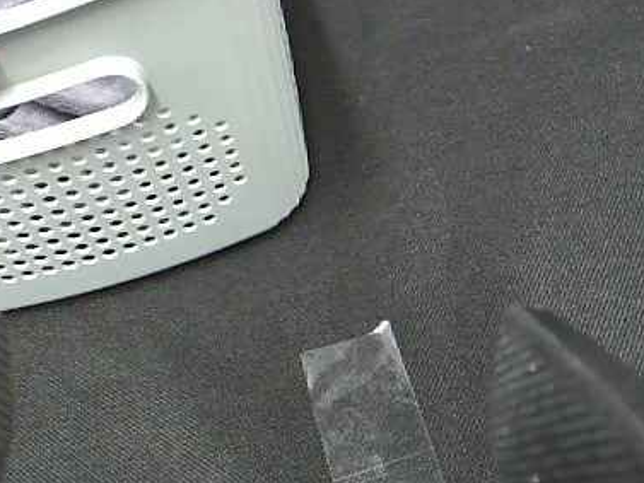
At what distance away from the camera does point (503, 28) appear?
1.638 ft

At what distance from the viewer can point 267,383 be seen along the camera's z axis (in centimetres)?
39.7

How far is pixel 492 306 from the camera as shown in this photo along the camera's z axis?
40.4cm

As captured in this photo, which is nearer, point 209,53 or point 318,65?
point 209,53

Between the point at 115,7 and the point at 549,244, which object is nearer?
the point at 115,7

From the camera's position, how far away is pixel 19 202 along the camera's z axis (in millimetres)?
355

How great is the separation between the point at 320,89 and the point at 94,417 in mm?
222

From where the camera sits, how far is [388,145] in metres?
0.463

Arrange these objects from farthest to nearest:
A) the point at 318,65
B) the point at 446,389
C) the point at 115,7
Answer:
the point at 318,65 → the point at 446,389 → the point at 115,7

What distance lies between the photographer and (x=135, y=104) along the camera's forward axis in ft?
1.066

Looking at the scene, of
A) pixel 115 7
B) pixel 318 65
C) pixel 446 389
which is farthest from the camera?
pixel 318 65

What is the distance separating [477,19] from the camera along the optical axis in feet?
1.659

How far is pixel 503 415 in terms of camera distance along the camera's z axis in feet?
0.403

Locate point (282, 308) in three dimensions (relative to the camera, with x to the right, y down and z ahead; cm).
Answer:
(-1.9, 3.2, 41.7)

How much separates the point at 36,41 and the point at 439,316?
221mm

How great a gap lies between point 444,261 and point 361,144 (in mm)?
87

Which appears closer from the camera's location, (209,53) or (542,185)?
(209,53)

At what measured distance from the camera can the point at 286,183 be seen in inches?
16.41

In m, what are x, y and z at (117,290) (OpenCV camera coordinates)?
(-0.106, 0.026, 0.435)

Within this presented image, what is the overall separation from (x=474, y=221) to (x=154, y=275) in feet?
0.541

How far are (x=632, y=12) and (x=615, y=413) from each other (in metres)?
0.449

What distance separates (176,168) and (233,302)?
85 mm

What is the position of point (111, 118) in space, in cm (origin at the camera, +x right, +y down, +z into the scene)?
(-8.3, -4.8, 32.5)
